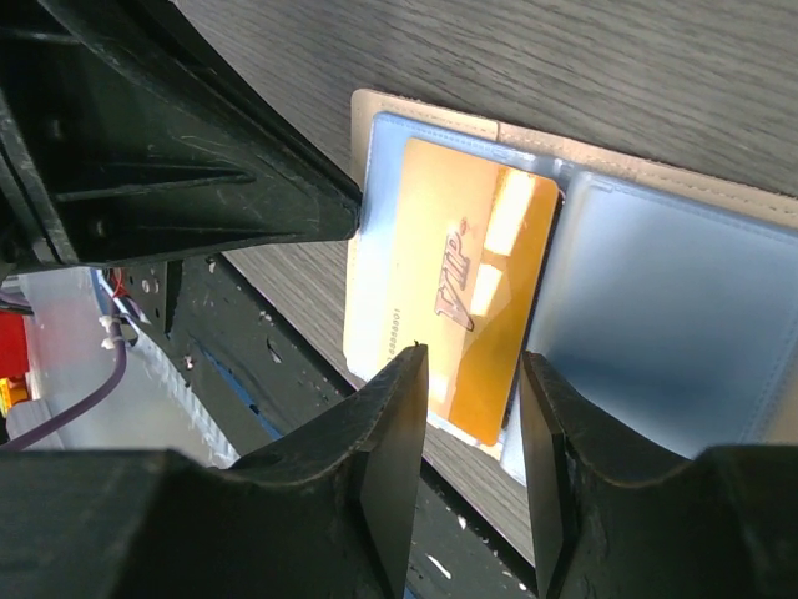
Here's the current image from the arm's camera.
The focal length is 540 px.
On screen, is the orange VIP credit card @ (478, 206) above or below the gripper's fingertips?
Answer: In the frame, the orange VIP credit card @ (478, 206) is above the gripper's fingertips.
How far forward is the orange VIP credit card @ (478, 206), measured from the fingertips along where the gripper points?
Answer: 37 millimeters more.
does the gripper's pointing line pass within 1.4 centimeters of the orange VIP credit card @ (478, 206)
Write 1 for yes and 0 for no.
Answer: 0
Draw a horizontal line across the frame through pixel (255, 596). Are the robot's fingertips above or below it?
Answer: The robot's fingertips appear above pixel (255, 596) in the frame.
